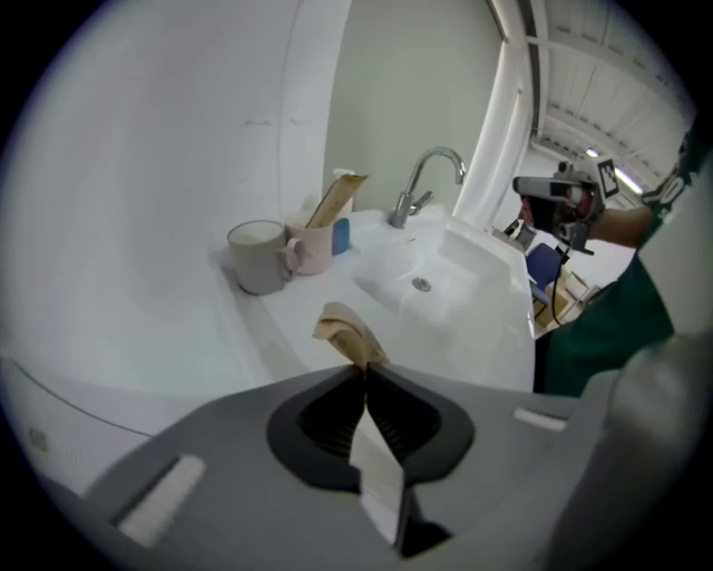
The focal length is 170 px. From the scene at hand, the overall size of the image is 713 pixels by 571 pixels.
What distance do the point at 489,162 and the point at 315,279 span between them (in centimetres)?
171.6

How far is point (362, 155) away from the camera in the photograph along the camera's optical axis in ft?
1.592

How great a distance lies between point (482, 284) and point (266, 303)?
0.724 m

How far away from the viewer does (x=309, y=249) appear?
10.13 inches

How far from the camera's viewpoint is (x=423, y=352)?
0.741ft

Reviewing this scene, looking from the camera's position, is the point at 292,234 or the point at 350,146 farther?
the point at 350,146

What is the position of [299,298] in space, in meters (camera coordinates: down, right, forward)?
(0.023, -0.094, 0.257)

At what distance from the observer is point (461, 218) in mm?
1381

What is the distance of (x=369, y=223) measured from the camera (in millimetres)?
472

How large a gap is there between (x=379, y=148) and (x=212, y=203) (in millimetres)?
560

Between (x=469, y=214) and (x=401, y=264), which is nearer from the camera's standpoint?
(x=401, y=264)

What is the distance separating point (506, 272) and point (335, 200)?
681mm

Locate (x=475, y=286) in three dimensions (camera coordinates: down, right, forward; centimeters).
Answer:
(0.8, 46.5, 59.2)

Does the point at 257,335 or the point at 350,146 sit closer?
the point at 257,335

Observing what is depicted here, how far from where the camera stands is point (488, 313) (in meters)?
0.445

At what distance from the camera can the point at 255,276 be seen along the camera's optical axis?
21.5cm

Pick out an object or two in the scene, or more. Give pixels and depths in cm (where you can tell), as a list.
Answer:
- grey mug (259, 255): 19.9 cm
- tan paper wrapper (347, 334)
- pink cup (309, 249): 25.7 cm

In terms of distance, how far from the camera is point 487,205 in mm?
1703
